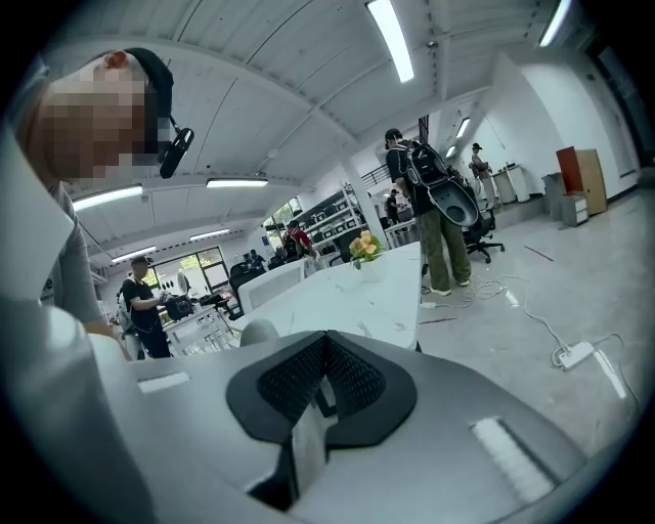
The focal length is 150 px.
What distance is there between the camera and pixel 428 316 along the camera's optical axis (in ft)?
4.067

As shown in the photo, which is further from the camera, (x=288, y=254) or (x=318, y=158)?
(x=318, y=158)

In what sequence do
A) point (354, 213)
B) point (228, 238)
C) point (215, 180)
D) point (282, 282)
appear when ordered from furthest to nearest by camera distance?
point (228, 238), point (354, 213), point (215, 180), point (282, 282)

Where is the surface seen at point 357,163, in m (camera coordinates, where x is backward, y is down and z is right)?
(-7.901, -5.223, 1.717)

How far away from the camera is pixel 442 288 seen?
1.387m

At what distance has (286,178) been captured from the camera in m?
3.703

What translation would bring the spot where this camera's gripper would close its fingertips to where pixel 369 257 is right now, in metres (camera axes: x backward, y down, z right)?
(-0.317, -0.048, 0.126)

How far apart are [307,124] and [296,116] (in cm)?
31.0

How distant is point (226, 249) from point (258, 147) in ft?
12.522

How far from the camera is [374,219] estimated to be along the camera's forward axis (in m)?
3.311

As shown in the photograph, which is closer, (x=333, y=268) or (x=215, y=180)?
(x=333, y=268)

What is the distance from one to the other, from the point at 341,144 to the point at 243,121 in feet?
7.354

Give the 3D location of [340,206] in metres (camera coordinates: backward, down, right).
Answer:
(-3.212, -1.057, 0.278)

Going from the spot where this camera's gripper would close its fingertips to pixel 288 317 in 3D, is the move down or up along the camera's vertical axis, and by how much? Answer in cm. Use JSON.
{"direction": "down", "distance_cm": 13.5}

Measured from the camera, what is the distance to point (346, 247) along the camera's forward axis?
256.9 cm

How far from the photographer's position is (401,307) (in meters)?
0.258

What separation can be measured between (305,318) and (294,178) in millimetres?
4198

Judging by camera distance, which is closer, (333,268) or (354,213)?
(333,268)

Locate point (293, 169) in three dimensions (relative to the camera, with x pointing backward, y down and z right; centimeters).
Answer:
(-340.3, -208.0, -82.2)

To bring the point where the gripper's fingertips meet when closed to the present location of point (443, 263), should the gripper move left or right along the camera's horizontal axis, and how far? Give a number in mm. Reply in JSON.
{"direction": "right", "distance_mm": 1182}

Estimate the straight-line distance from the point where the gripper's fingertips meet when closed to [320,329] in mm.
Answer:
225

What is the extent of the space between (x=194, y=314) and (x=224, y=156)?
239.3 cm

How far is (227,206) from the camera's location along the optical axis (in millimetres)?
3665

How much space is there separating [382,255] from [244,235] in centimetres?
587.1

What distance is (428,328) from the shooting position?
3.611 feet

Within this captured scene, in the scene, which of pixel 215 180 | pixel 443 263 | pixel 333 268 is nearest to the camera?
pixel 333 268

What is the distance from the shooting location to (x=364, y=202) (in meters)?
3.297
